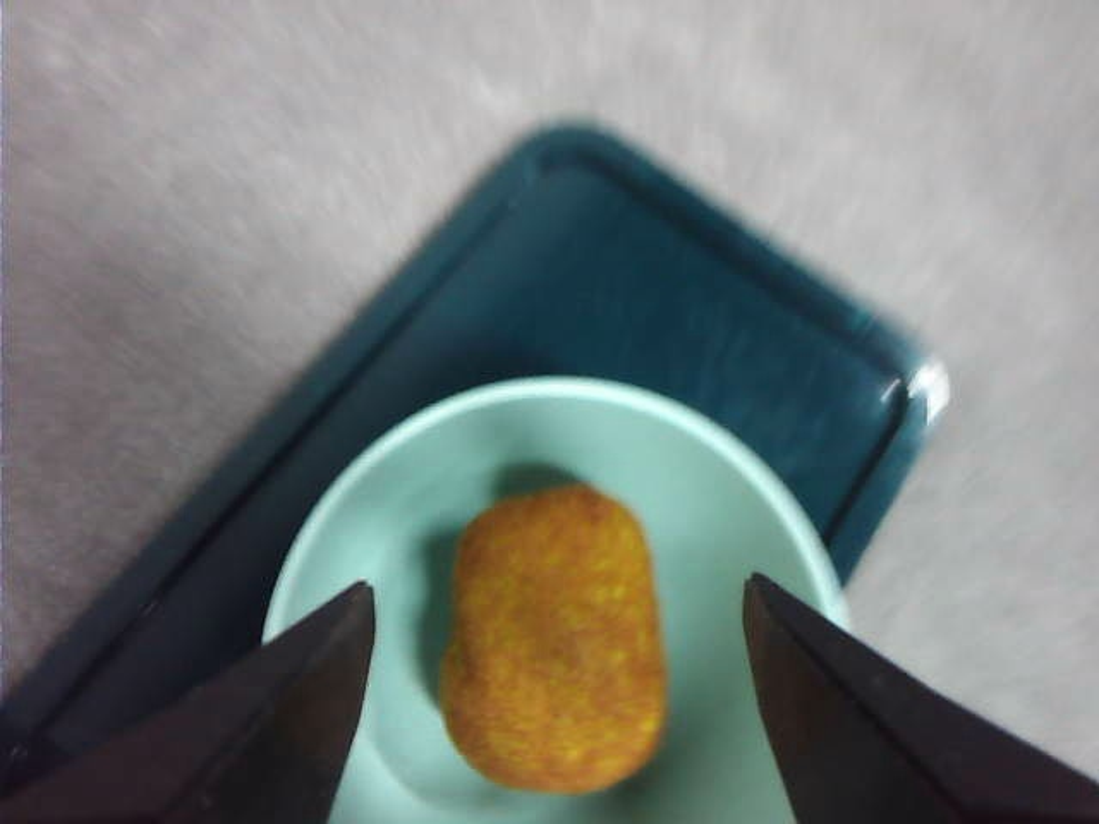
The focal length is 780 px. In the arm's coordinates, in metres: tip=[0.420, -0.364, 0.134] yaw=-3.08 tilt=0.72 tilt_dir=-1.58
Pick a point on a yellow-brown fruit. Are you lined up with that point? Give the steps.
Yellow-brown fruit: at (553, 639)
Spot straight below the gripper: (551, 632)
Offset right in the picture ~ 0.000 m
Offset up in the picture ~ -0.002 m
Picture right, in the arm's axes = (cos(yaw), sin(yaw)) = (cos(-3.08), sin(-3.08)) = (-0.998, -0.062)
Picture up, in the arm's axes = (-sin(yaw), cos(yaw)) = (0.062, -0.998)
Move = offset right * picture right + offset up * picture up = 0.000 * (-0.998, -0.062) + (-0.002) * (0.062, -0.998) = (0.000, 0.002) m
Target = tip + move = (0.420, -0.364) + (0.000, 0.002) = (0.420, -0.362) m
Distance to move = sqrt(0.000**2 + 0.002**2) = 0.002 m
Lined up (within 0.02 m)? 0.002 < 0.02, so yes
